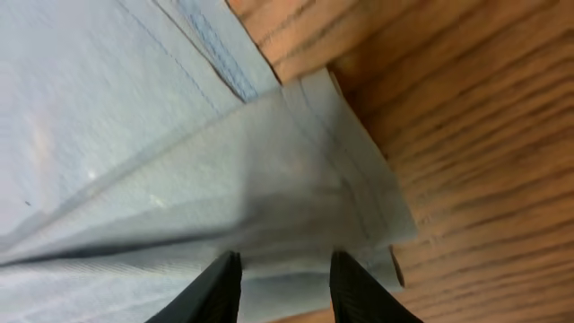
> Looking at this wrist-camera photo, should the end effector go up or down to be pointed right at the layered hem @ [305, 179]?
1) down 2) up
2
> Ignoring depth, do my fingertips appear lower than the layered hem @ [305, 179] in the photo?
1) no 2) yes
2
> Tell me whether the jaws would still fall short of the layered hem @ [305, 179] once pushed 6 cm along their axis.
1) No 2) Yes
1
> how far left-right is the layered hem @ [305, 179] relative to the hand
right 0.8 cm
